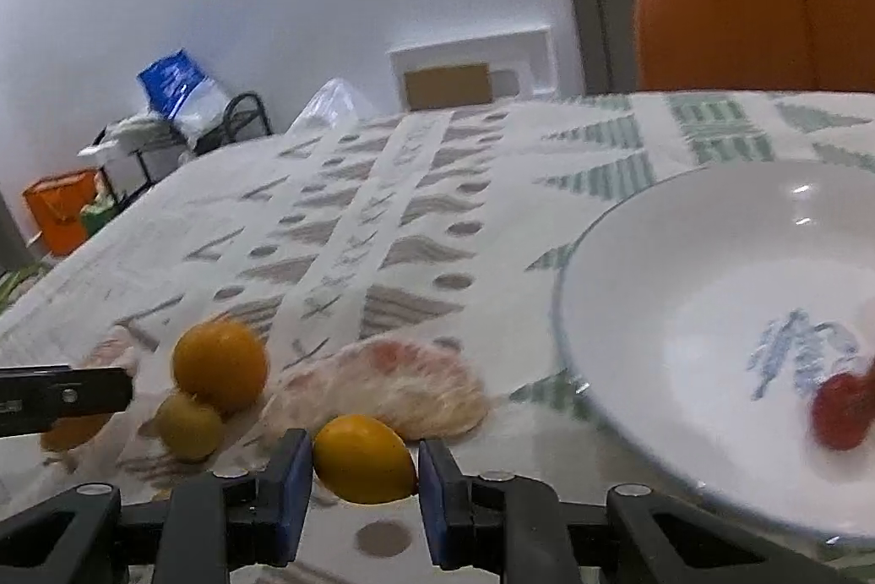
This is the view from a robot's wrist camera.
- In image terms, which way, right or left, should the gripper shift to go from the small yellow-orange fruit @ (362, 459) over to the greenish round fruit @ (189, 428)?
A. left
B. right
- A
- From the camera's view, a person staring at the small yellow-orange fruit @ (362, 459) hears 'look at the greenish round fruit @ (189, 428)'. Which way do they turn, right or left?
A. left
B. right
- A
